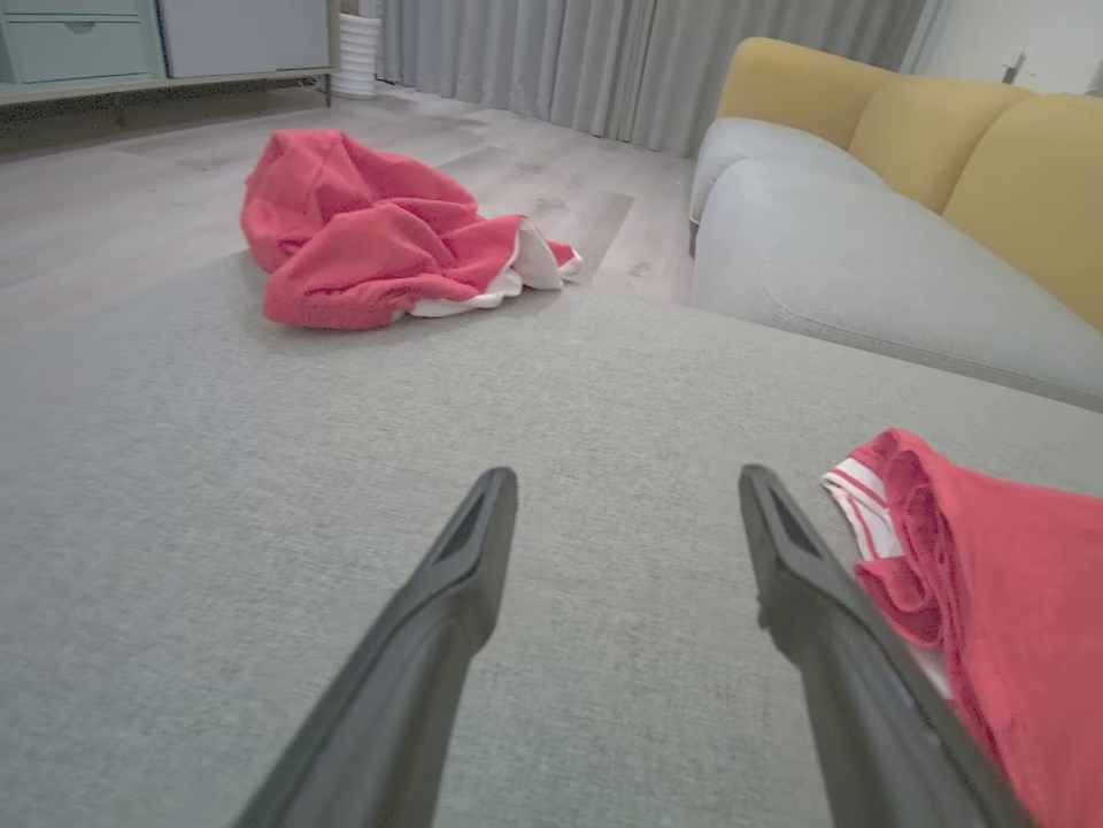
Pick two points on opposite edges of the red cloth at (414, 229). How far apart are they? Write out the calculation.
Physical size ~ 16.3 cm
Edge pixels: (244, 229), (533, 229)
Size in the image = 533 - 244 = 289 px
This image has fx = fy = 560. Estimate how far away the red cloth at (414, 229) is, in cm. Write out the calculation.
Depth = focal length * physical size / size in the image = 560 * 16.3 / 289 = 31.6 cm
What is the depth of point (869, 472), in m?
0.271
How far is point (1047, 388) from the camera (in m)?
0.629
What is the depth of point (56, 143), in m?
1.507
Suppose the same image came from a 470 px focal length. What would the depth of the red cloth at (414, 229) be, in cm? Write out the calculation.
Depth = focal length * physical size / size in the image = 470 * 16.3 / 289 = 26.5 cm
